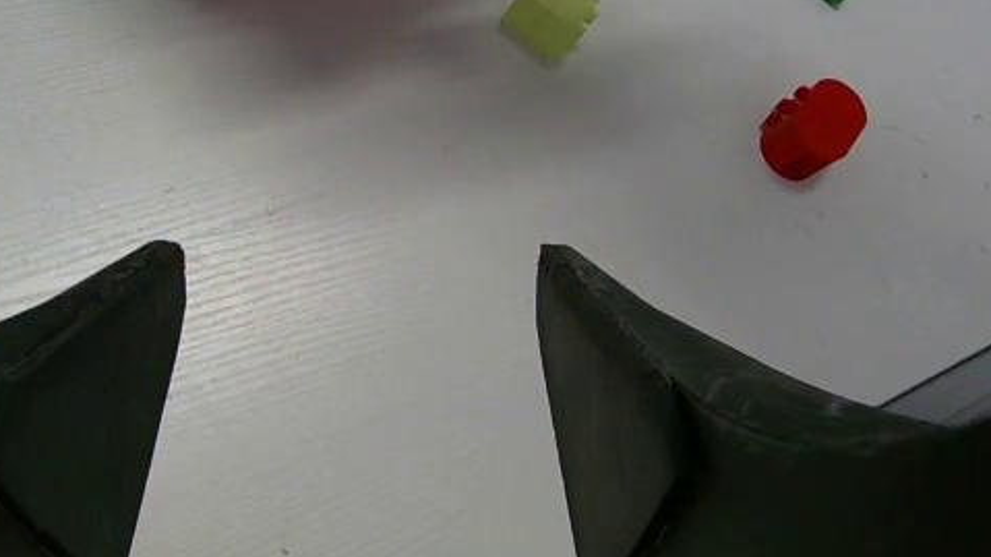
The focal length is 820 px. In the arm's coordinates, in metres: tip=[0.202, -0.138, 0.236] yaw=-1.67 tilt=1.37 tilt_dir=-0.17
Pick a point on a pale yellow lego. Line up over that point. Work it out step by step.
Pale yellow lego: at (555, 7)
Going straight down, the gripper lands at: (217, 445)
Error right in the picture ≈ 0.160 m
Error up in the picture ≈ 0.236 m
Picture right, in the arm's axes = (cos(yaw), sin(yaw)) = (cos(-1.67), sin(-1.67)) = (-0.099, -0.995)
Picture up, in the arm's axes = (-sin(yaw), cos(yaw)) = (0.995, -0.099)
Move = error right × picture right + error up × picture up = 0.160 × (-0.099, -0.995) + 0.236 × (0.995, -0.099) = (0.219, -0.183) m
Target = tip + move = (0.202, -0.138) + (0.219, -0.183) = (0.421, -0.321) m
Length of the move = √(0.219² + (-0.183)²) = 0.285 m
Already lined up (within 0.02 m)? 0.285 ≥ 0.02, so no
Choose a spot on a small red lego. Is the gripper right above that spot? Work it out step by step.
Small red lego: at (812, 129)
Going straight down, the gripper lands at: (217, 445)
Error right in the picture ≈ 0.319 m
Error up in the picture ≈ 0.184 m
Picture right, in the arm's axes = (cos(yaw), sin(yaw)) = (cos(-1.67), sin(-1.67)) = (-0.099, -0.995)
Picture up, in the arm's axes = (-sin(yaw), cos(yaw)) = (0.995, -0.099)
Move = error right × picture right + error up × picture up = 0.319 × (-0.099, -0.995) + 0.184 × (0.995, -0.099) = (0.151, -0.336) m
Target = tip + move = (0.202, -0.138) + (0.151, -0.336) = (0.353, -0.474) m
Length of the move = √(0.151² + (-0.336)²) = 0.368 m
Lined up (within 0.02 m)? 0.368 ≥ 0.02, so no
